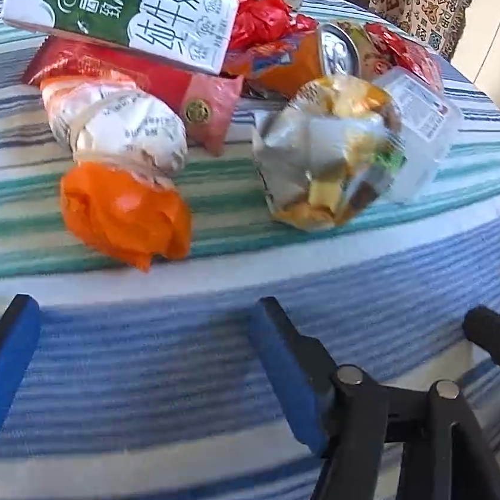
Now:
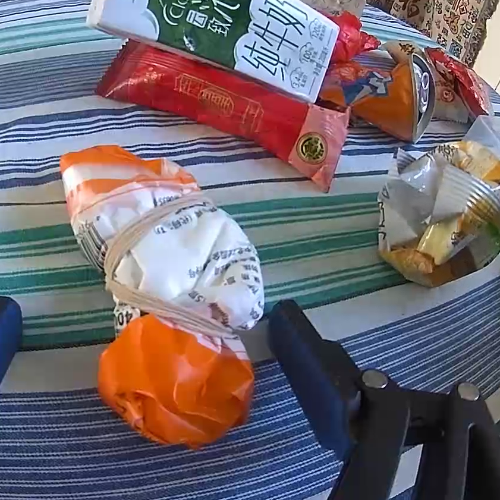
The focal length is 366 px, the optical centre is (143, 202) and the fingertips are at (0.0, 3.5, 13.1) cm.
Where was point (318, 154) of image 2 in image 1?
[203, 117]
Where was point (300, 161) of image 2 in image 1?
[188, 126]
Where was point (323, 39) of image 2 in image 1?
[220, 12]
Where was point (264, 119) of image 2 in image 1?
[151, 89]
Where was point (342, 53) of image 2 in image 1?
[264, 33]
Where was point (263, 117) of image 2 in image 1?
[150, 87]
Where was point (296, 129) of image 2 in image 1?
[181, 96]
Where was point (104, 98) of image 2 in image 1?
[27, 86]
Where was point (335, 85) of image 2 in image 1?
[247, 60]
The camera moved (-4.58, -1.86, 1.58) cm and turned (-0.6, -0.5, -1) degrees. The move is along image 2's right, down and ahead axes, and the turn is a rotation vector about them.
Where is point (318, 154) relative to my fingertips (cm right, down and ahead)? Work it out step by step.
In image 1: (203, 117)
Lens distortion: too large to triangulate
Depth by eye: about 14.5 cm
Right of the camera: about 7.6 cm
Down from the camera: about -2.1 cm
From the fingertips = (right, down, depth) - fingertips = (7.6, -2.1, 14.5) - (0.0, 3.5, 13.1) = (7.6, -5.6, 1.4) cm
Between the fingers? no
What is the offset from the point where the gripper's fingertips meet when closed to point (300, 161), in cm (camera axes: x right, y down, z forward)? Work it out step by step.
In image 1: (188, 126)
Lens distortion: too large to triangulate
Depth by eye: about 15.1 cm
Right of the camera: about 7.0 cm
Down from the camera: about -1.8 cm
From the fingertips = (right, down, depth) - fingertips = (7.0, -1.8, 15.1) - (0.0, 3.5, 13.1) = (7.0, -5.3, 2.0) cm
Between the fingers? no
